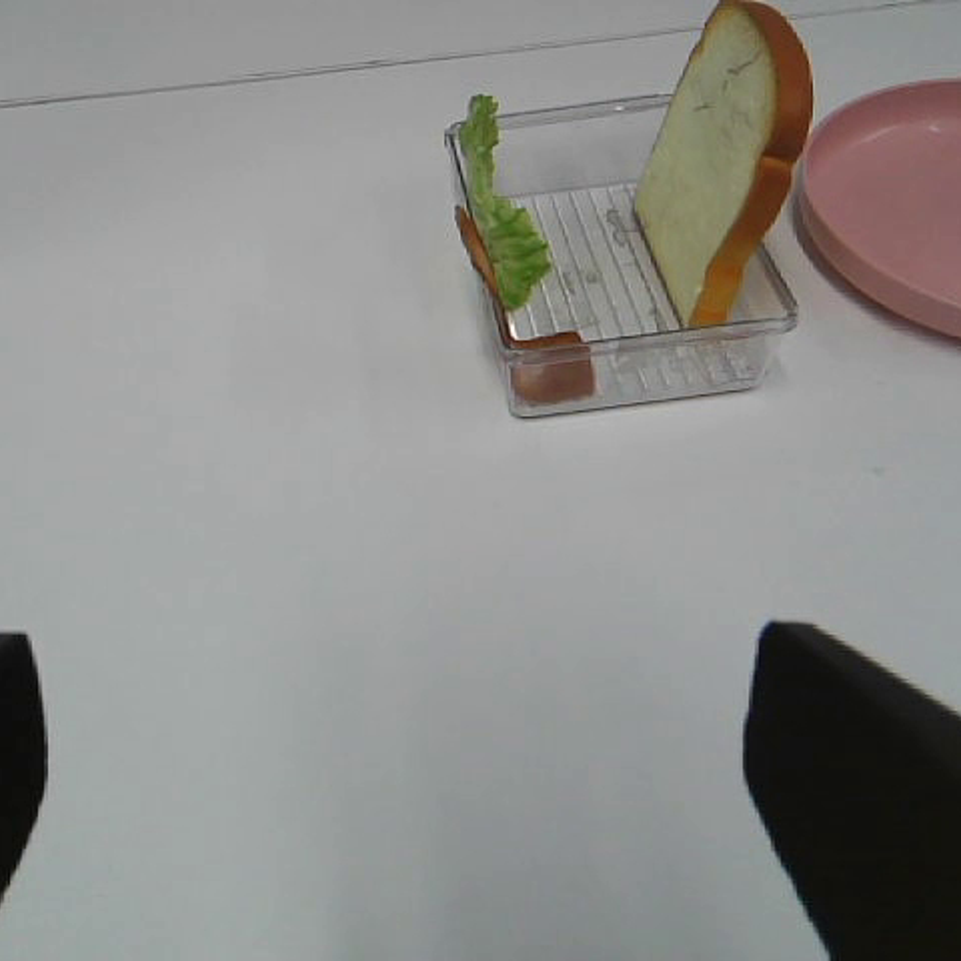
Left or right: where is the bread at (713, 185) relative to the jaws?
right

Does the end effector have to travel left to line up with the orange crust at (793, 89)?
no

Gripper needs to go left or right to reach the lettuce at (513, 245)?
right

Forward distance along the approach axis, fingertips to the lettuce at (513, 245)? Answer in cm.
40 centimeters

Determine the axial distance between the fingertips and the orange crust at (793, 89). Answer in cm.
33 centimeters

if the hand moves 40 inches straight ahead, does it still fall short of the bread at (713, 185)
no

